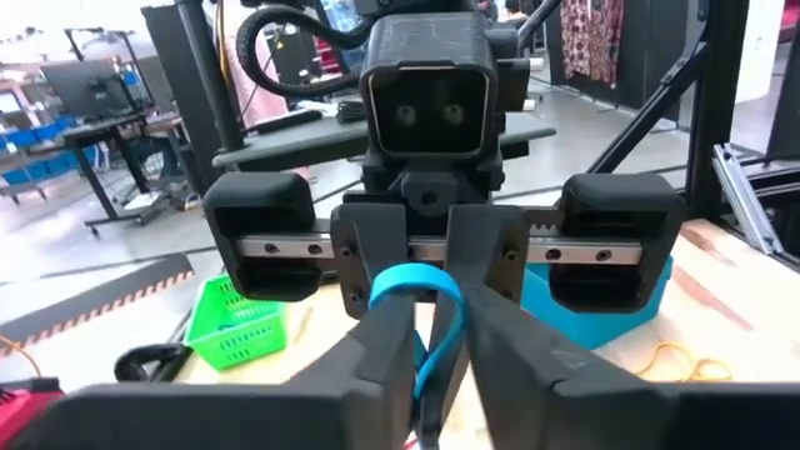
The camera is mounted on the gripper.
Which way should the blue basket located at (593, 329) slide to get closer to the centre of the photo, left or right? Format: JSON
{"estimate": "left"}
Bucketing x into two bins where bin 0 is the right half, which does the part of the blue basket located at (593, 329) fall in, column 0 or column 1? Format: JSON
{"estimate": "column 0"}
